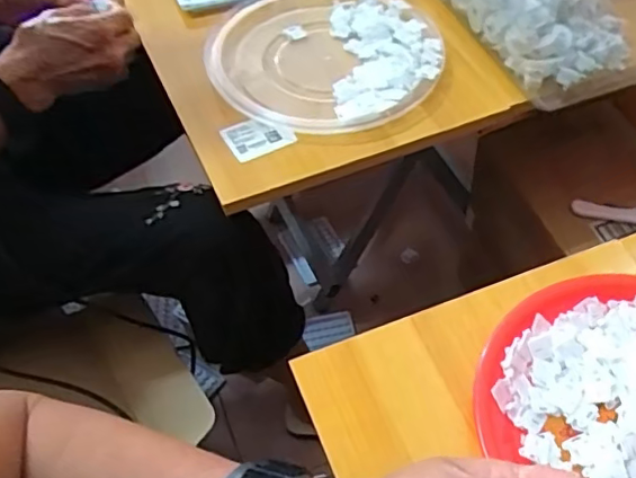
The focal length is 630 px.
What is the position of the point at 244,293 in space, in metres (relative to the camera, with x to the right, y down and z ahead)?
(-0.071, 0.059, 0.670)

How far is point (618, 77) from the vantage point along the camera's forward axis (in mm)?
660

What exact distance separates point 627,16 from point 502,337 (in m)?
0.502

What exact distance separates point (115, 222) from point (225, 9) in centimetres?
28.3

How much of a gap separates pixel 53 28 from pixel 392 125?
1.037ft

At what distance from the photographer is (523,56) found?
2.118ft

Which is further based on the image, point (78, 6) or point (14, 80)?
point (78, 6)

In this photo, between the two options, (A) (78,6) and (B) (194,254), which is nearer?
(B) (194,254)

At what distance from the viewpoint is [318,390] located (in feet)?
1.504

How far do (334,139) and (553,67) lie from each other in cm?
24.2

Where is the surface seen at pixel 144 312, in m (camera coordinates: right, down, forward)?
(-0.202, 0.093, 0.801)

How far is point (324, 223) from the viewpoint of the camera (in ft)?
4.055

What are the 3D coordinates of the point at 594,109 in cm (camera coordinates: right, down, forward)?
(39.1, -18.1, 86.6)

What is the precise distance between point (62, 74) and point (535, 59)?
0.449 meters

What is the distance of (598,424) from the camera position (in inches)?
15.86

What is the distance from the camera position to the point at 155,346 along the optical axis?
73.2cm

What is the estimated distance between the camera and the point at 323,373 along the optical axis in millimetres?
468

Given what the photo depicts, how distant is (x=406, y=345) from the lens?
18.57 inches

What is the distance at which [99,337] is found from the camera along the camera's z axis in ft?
2.403

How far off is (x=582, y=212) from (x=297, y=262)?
531 mm
